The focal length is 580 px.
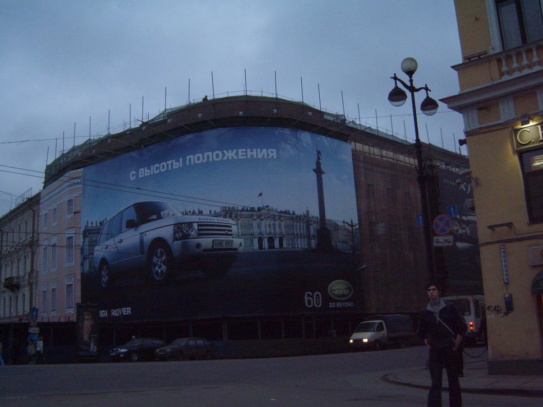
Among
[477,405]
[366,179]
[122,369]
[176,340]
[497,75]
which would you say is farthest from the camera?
[366,179]

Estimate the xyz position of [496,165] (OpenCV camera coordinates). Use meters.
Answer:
(5.71, -0.96, 14.73)

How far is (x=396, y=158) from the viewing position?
48085 mm

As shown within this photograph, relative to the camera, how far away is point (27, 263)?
54374mm

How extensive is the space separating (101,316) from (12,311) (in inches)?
717

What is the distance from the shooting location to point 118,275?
138 ft

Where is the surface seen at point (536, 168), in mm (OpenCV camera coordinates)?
(6453, -854, 14141)

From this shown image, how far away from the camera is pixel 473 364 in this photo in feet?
60.1

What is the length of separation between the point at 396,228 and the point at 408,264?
3.00m

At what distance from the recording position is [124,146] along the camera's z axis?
46171 millimetres

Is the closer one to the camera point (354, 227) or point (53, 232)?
point (354, 227)

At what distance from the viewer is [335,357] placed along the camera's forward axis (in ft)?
87.2

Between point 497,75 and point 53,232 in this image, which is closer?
point 497,75

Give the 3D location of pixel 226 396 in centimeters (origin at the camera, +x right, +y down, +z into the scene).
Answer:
(-83, 359, 1079)

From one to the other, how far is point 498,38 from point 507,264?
5782 mm

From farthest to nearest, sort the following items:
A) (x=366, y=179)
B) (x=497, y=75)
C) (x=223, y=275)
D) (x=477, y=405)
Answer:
(x=366, y=179), (x=223, y=275), (x=497, y=75), (x=477, y=405)

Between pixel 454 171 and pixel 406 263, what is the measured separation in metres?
13.5

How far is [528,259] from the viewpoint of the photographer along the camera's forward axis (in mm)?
13752

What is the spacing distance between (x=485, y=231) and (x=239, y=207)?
25626mm

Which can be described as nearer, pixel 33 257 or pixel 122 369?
pixel 122 369

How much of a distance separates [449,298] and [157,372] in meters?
20.4

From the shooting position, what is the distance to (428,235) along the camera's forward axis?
1586 centimetres

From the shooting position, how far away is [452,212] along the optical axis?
44.1 m
